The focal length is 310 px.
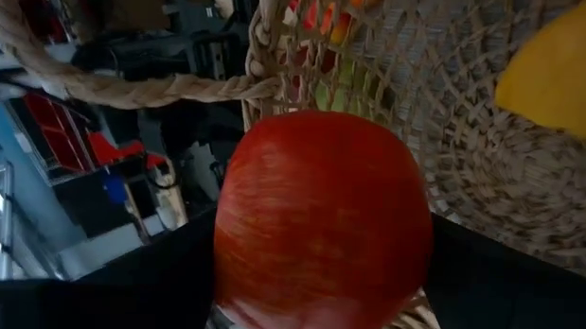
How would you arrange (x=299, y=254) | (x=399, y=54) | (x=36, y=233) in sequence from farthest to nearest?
(x=36, y=233) > (x=399, y=54) > (x=299, y=254)

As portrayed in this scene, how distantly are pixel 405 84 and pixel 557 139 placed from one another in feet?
0.436

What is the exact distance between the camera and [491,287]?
0.066 meters

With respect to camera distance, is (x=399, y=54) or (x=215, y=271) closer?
(x=215, y=271)

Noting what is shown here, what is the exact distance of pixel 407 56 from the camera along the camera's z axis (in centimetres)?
29.3

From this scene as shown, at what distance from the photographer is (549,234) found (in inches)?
10.57

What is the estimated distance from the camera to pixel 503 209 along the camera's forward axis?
0.291 metres

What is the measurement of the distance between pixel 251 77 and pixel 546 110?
187mm

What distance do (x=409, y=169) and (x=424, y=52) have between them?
24.4cm

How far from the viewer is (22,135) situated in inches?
140.67

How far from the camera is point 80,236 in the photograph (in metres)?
4.580

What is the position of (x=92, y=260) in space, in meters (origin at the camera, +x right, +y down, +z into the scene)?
(-3.105, 1.489, 4.681)

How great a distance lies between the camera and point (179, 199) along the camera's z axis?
237.1 centimetres

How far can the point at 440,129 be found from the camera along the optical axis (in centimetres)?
31.1

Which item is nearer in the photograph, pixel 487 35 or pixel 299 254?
pixel 299 254

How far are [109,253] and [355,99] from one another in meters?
5.585

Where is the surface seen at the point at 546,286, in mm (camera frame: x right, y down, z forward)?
(46, 22, 55)

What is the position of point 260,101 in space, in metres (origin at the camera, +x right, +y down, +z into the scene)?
(-0.021, -0.040, 0.197)

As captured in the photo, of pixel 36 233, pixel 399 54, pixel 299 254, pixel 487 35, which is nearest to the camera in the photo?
pixel 299 254

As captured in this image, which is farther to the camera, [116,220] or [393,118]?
[116,220]

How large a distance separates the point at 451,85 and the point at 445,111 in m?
0.025

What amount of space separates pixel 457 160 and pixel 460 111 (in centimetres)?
5.1

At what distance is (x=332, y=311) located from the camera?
0.078 m
